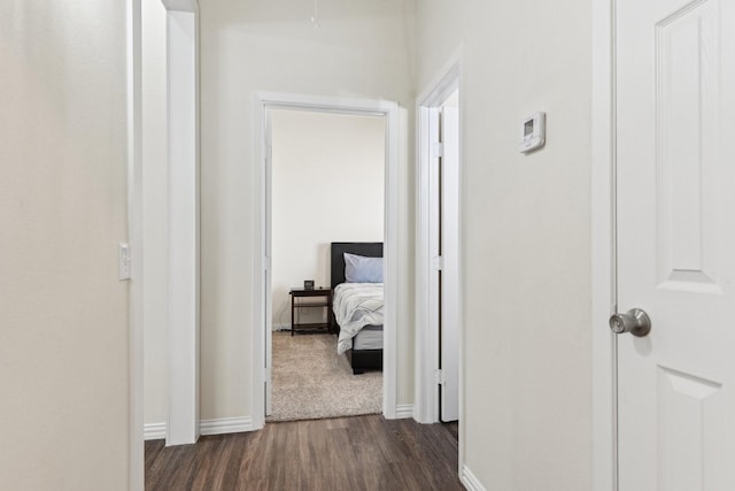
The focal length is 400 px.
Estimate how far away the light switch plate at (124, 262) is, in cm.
136.0
